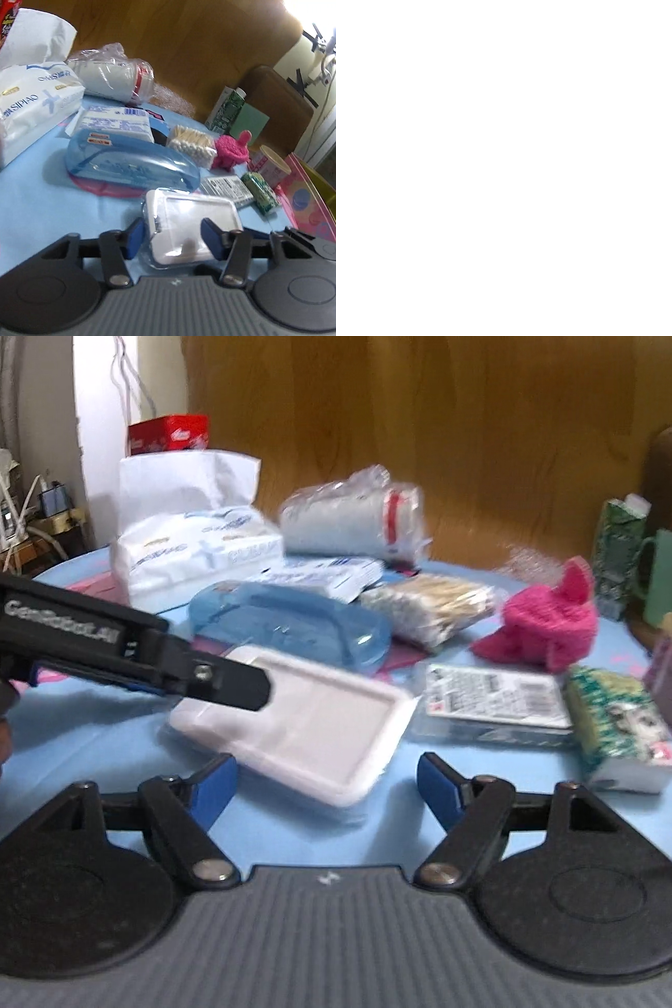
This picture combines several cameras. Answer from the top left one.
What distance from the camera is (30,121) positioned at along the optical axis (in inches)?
5.82

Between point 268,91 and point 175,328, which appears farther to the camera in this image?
point 268,91

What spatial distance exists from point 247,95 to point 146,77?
12.20 inches

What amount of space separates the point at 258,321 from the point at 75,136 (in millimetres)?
196

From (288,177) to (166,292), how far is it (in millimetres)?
435

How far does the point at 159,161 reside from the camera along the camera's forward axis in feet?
0.644

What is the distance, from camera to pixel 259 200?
0.270 meters

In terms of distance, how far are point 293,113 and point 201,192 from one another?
527 mm

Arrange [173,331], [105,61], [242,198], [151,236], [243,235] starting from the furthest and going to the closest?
[105,61] → [242,198] → [151,236] → [243,235] → [173,331]

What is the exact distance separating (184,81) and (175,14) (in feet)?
0.581

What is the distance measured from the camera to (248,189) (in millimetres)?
288

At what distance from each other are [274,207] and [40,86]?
354mm

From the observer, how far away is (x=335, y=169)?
1.937ft

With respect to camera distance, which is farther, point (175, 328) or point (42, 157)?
point (42, 157)

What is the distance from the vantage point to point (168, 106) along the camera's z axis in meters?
0.468

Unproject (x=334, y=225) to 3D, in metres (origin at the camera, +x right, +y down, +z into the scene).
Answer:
(0.279, 0.093, 0.220)

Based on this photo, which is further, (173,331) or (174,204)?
(174,204)

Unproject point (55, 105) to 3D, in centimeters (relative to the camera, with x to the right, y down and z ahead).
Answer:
(-12.8, -7.2, 18.4)

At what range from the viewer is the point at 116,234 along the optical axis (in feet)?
0.321

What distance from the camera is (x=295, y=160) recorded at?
38.6 cm

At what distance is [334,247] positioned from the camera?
0.456ft

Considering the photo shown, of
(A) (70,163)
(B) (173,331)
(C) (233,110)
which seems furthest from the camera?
(C) (233,110)

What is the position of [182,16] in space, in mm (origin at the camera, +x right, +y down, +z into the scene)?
(28, -342, 332)
